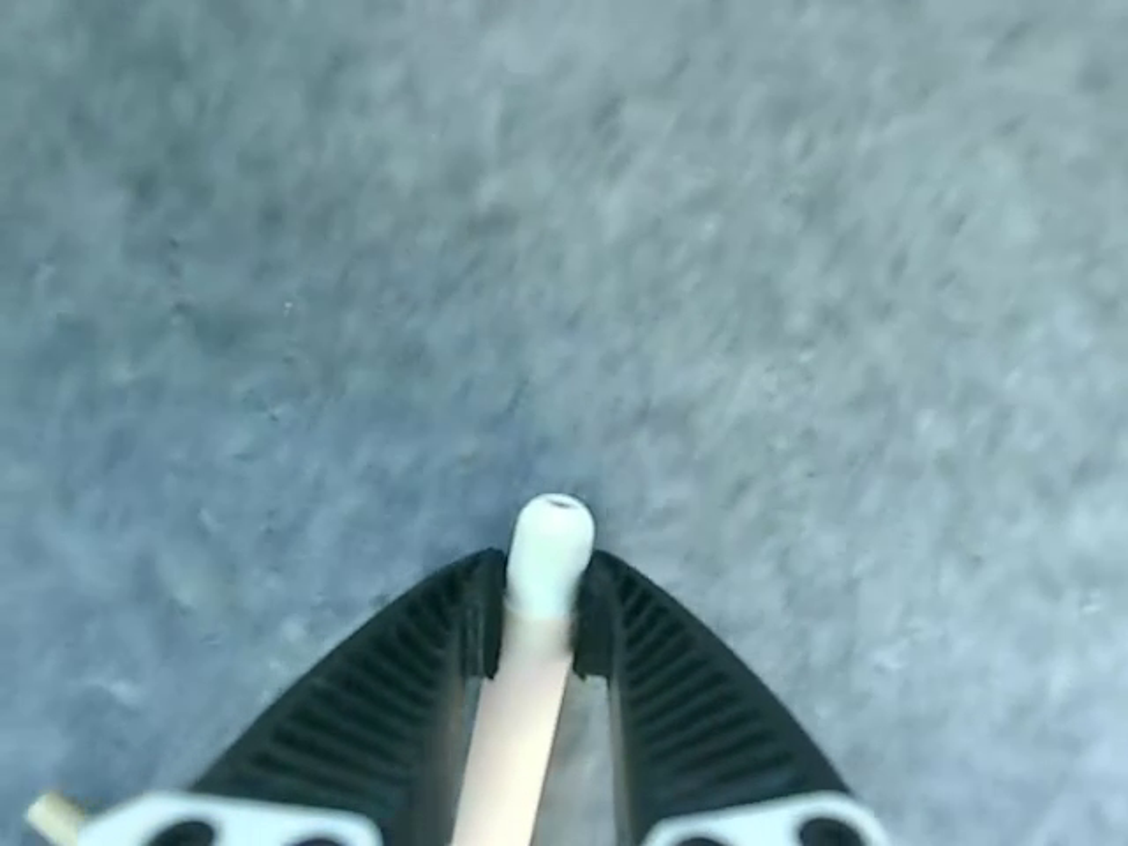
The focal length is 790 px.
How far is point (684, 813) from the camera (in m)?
0.078
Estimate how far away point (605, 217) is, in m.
0.113
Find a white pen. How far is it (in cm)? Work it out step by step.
Pixel: (550, 536)
Endpoints: (500, 668), (565, 681)
Size in pixels = sqrt((565 - 500)^2 + (681 - 668)^2) = 66 px
True size: about 1.0 cm
Distance = focal length * true size / size in pixels = 790 * 1.0 / 66 = 12.0 cm
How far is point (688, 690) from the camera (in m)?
0.096
